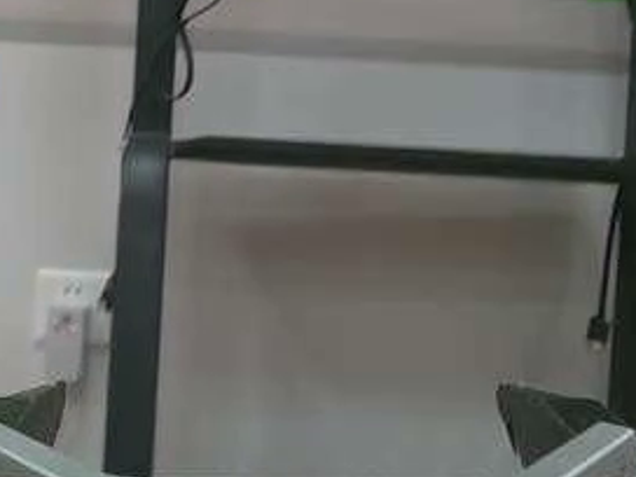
How far back from the lens is pixel 344,211?
Looks like 106.2 cm.
How far does the camera sit from pixel 323,274?
That's 106.6 cm.
Give me the depth of pixel 115,17.
Roughly 101.3 cm from the viewpoint.
